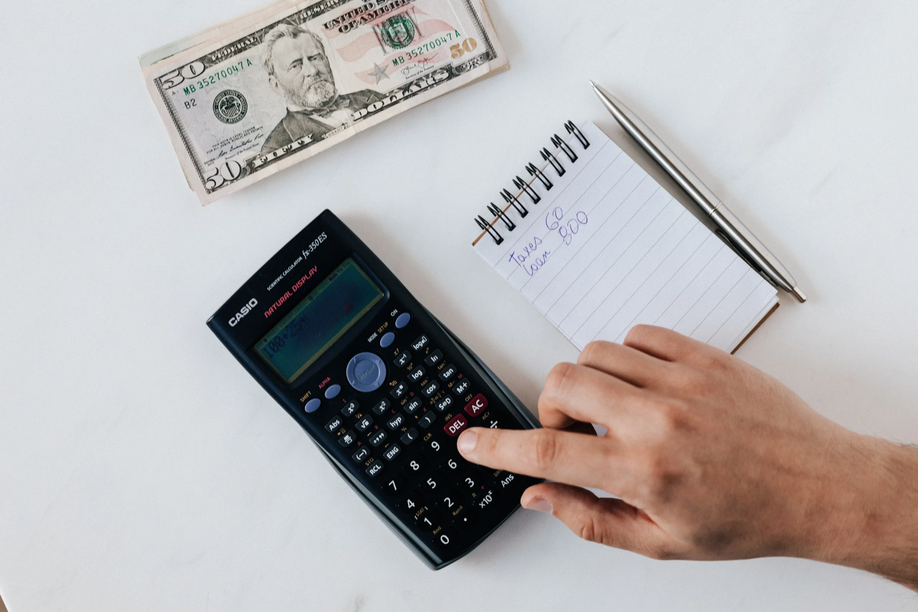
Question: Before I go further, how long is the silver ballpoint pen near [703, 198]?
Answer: 14.1 cm

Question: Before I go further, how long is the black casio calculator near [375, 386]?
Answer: 15.7 cm

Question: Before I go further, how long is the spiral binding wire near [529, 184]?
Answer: 7.2 cm

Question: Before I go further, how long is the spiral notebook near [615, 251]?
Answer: 13.4 cm

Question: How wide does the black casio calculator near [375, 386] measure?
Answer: 7.9 cm

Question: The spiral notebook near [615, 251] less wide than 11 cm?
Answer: Yes

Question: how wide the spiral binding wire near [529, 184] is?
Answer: 1.5 cm

